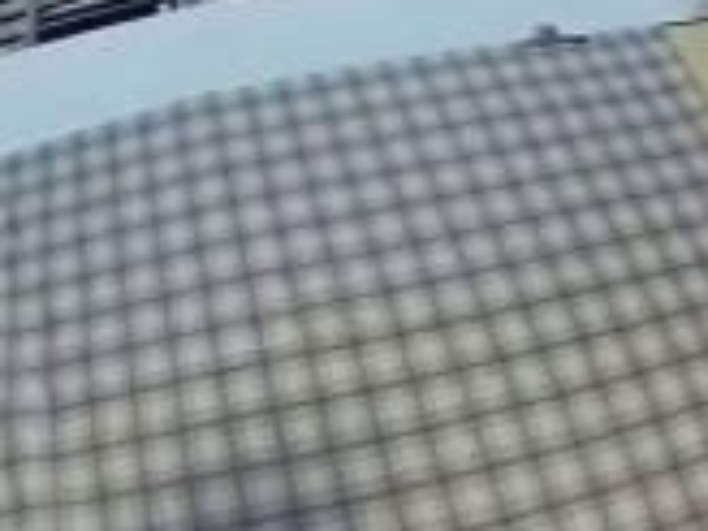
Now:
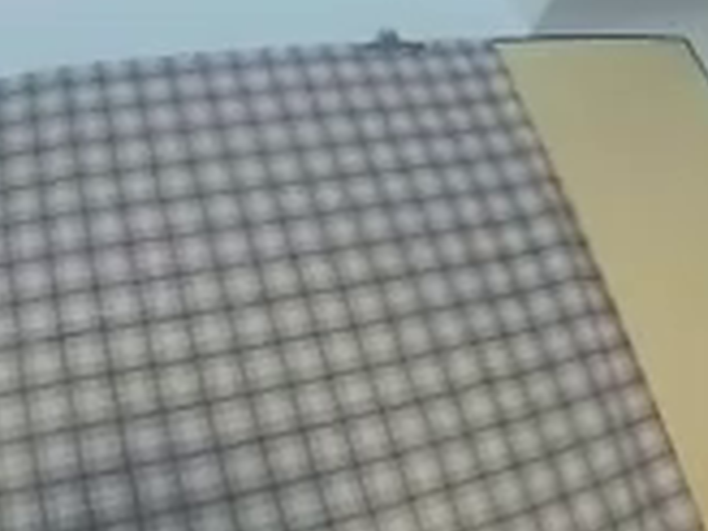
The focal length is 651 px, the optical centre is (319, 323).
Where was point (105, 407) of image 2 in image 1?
[269, 446]
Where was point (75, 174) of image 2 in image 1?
[228, 200]
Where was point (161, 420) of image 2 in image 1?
[331, 459]
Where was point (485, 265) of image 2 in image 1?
[682, 272]
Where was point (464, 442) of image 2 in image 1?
[672, 474]
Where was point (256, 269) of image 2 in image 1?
[428, 290]
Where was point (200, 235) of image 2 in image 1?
[364, 256]
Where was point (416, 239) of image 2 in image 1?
[602, 248]
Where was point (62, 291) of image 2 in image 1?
[219, 322]
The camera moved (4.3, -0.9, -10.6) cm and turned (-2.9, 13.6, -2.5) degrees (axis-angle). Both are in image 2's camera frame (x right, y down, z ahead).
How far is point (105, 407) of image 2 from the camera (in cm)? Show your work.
Same point in image 1: (269, 446)
Lens distortion: small
Corrected for the turn = (269, 446) rotated by (2.9, -13.6, 2.5) degrees = (104, 411)
Shift in y = 411 − 407 = 4 px, too small to triangulate
Depth ≈ 106.6 cm
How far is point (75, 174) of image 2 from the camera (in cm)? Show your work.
Same point in image 1: (228, 200)
Lens distortion: too large to triangulate
Depth ≈ 122.7 cm
